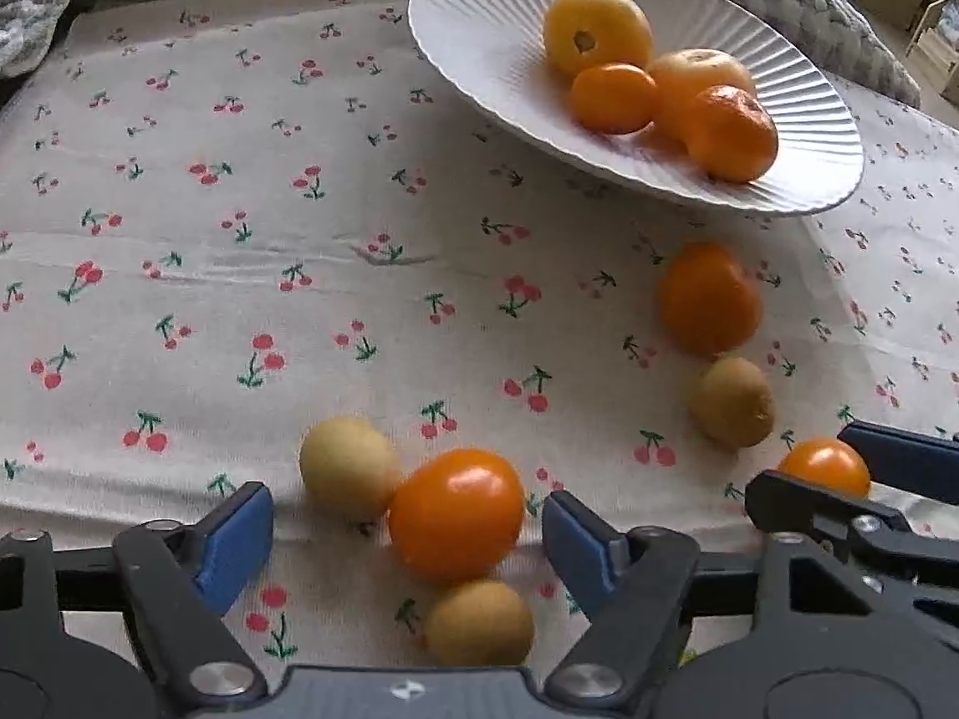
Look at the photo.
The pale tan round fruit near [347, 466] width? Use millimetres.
Roughly 27 mm.
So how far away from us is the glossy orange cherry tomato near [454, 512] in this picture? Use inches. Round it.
Roughly 5 in.
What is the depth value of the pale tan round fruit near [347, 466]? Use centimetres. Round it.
Roughly 15 cm.
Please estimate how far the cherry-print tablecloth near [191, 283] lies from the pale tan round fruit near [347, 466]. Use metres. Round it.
Roughly 0.09 m.
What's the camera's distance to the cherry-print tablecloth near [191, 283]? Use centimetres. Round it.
Roughly 20 cm.
